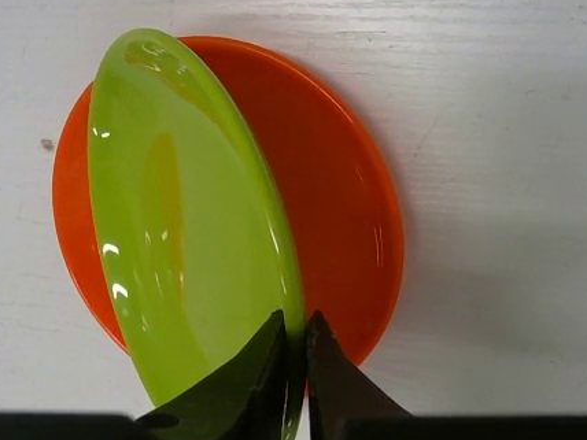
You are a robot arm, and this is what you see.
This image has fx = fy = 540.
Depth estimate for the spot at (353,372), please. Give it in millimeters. 98
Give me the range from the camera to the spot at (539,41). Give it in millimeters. 172
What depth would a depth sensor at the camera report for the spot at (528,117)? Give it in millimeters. 178
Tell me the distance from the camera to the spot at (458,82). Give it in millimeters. 183
